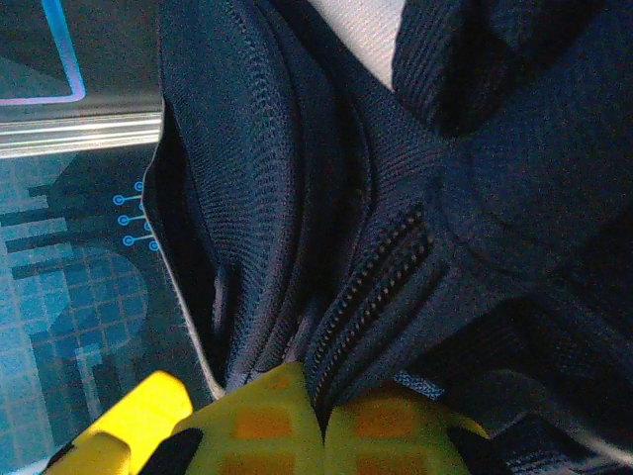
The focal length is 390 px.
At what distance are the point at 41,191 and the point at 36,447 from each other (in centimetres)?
39.7

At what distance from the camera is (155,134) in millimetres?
695

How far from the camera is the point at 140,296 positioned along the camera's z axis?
665mm

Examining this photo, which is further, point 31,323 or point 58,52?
point 31,323

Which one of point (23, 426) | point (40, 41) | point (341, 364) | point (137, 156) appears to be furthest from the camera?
point (137, 156)

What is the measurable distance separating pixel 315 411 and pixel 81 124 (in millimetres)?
726

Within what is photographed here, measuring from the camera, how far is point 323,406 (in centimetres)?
6.8

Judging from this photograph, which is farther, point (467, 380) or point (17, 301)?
point (17, 301)

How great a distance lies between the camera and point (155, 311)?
2.198 ft

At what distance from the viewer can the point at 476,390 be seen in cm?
6.9

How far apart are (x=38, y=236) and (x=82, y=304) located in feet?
0.43

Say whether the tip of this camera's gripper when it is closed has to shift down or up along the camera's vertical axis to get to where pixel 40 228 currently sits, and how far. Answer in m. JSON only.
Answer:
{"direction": "up", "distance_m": 0.056}

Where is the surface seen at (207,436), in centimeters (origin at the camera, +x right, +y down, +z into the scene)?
(-1.7, 3.1, 6.0)

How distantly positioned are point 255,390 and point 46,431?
702 mm

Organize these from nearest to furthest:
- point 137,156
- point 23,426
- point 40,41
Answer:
point 40,41
point 23,426
point 137,156

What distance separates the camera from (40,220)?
24.50 inches

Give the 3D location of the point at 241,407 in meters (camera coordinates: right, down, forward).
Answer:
(-0.014, 0.030, 0.069)

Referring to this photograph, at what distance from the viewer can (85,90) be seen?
0.57 metres

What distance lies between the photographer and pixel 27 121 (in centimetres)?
60.5

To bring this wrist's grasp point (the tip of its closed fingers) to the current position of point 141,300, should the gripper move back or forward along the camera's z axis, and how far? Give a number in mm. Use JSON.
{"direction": "forward", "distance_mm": 572}

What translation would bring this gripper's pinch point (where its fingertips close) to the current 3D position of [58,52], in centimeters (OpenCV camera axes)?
(-32.8, -27.2, 39.0)

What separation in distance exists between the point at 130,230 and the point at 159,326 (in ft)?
0.57

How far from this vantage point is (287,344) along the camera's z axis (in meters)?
0.10

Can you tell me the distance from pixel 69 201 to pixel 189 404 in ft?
1.91

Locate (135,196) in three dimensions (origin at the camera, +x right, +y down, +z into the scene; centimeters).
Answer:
(-32.5, -8.0, 68.4)

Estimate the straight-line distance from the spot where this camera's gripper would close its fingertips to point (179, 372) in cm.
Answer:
65.5

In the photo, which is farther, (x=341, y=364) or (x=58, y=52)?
(x=58, y=52)
